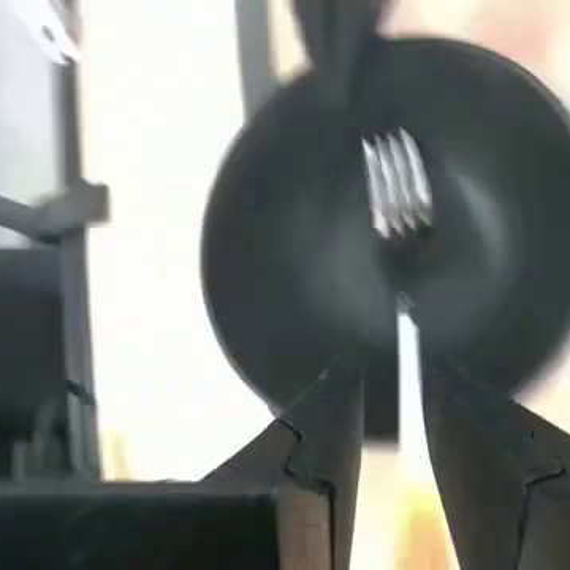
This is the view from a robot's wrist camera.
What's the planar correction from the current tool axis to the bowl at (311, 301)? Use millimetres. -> 27 millimeters left and 34 millimeters down
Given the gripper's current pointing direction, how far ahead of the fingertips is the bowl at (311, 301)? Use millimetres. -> 124 millimeters
